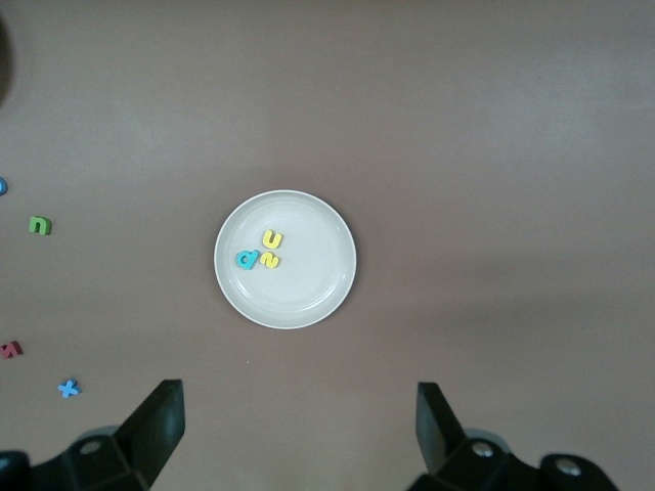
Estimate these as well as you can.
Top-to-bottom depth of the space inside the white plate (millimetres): 18
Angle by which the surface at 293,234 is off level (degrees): 2
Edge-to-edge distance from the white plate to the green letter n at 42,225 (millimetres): 244
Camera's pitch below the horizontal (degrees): 81
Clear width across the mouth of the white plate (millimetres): 186
